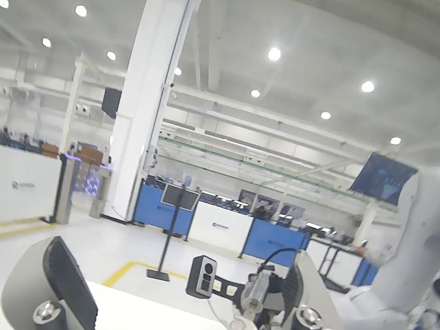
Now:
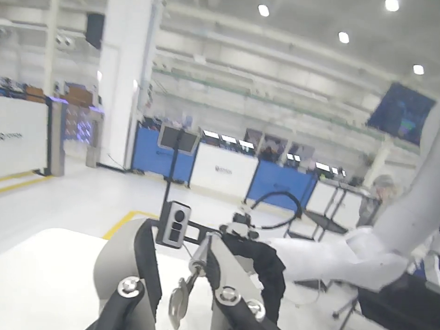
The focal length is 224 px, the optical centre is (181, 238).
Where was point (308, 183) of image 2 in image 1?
[302, 241]
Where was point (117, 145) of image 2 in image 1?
[121, 199]
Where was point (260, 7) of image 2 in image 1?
[253, 91]
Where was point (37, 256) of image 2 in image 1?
hidden
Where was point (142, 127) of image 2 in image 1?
[146, 185]
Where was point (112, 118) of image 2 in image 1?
[119, 175]
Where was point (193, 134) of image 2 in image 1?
[194, 193]
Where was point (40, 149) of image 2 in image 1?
[49, 199]
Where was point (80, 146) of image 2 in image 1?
[87, 198]
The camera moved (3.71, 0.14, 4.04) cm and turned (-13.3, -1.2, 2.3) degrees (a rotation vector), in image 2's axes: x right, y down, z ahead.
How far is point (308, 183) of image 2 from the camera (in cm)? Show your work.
In image 1: (302, 241)
Lens distortion: small
With the camera's turn undone = (302, 241) rotated by (13.3, 1.2, -2.3) degrees = (310, 183)
Parallax in x = 310 - 308 = 2 px, too small to triangulate
Depth ≈ 399.6 cm
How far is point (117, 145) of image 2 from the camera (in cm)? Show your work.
In image 1: (121, 199)
Lens distortion: small
With the camera's turn undone = (121, 199) rotated by (13.3, 1.2, -2.3) degrees = (119, 145)
Parallax in x = 119 - 117 = 2 px, too small to triangulate
Depth ≈ 410.6 cm
